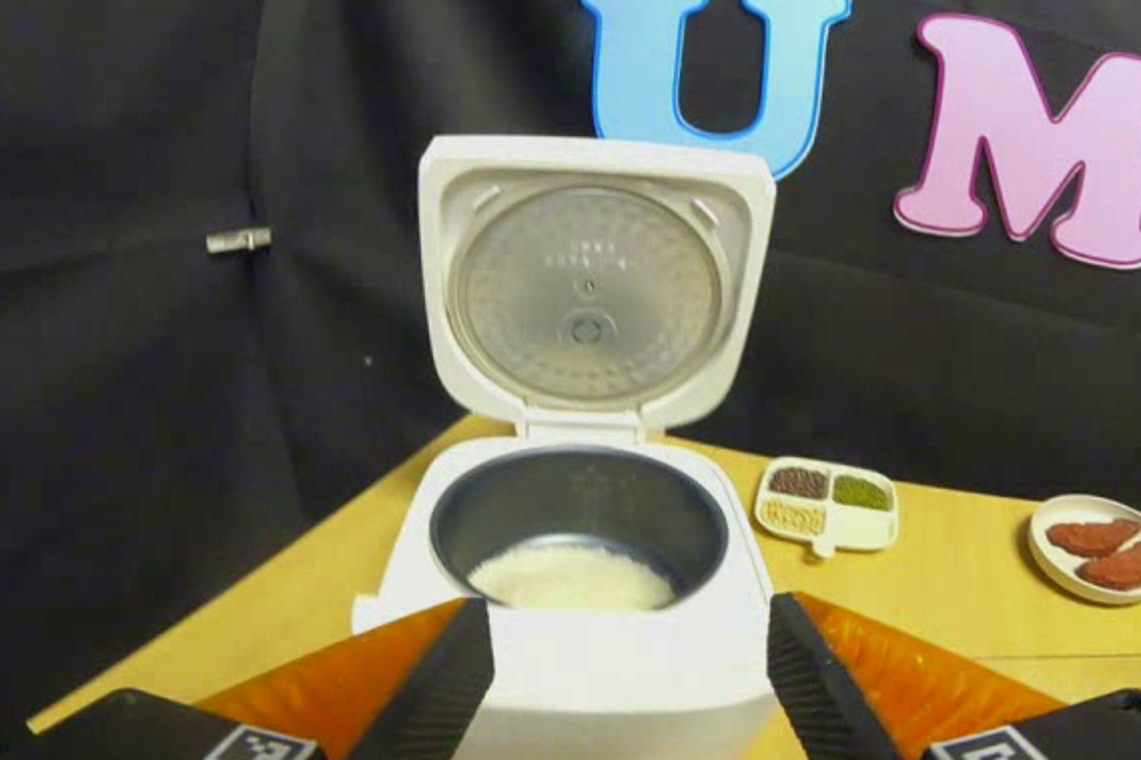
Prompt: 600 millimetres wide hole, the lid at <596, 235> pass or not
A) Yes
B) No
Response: A) Yes

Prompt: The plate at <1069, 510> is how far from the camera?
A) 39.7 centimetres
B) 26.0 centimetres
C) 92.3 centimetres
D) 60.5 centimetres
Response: D) 60.5 centimetres

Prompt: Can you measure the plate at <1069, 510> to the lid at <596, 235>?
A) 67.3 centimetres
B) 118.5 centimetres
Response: A) 67.3 centimetres

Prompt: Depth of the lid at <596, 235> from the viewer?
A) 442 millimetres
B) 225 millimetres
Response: A) 442 millimetres

